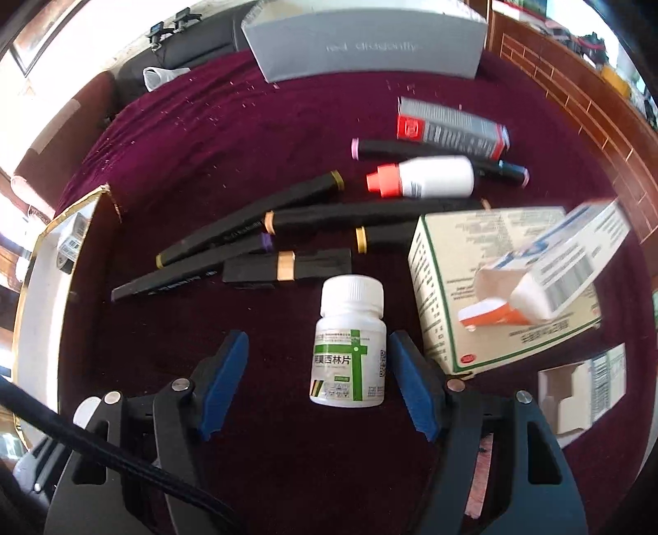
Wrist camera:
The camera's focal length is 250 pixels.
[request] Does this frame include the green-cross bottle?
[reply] Yes
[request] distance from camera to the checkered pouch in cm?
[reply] The camera can't see the checkered pouch from here.
